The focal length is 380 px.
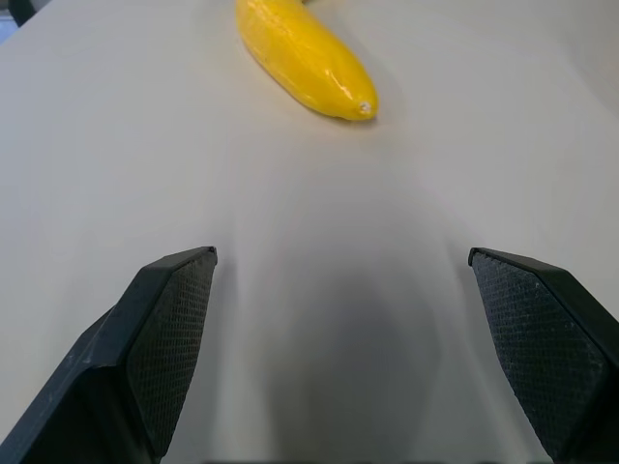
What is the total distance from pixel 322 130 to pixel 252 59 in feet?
0.218

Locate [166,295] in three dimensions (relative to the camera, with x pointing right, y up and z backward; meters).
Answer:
(-0.026, -0.011, -0.070)

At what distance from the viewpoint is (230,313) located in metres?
0.108

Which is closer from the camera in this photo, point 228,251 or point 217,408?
point 217,408

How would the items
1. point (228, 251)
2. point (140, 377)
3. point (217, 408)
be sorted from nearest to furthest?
point (140, 377), point (217, 408), point (228, 251)

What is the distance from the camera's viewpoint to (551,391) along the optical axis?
0.219 ft

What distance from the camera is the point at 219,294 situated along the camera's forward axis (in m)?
0.112

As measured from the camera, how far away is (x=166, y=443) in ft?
0.231

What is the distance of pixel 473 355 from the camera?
3.91 inches

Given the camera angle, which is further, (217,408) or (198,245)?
(198,245)

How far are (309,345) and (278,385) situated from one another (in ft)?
0.043

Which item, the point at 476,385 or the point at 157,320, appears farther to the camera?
the point at 476,385

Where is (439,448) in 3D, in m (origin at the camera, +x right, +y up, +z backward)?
(0.030, -0.049, -0.087)

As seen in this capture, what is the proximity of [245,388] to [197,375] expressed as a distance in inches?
0.50

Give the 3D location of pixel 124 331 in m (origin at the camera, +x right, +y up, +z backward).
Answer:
(-0.030, -0.016, -0.061)

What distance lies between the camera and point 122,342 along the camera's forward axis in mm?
59

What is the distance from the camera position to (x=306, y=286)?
113 millimetres

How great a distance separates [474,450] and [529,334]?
3.2 centimetres

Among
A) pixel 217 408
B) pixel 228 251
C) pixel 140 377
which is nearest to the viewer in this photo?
pixel 140 377

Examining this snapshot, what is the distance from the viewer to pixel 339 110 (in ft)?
0.512

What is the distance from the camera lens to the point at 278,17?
0.557ft

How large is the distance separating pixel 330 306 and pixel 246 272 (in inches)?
1.08

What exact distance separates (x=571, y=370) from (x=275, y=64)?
159mm
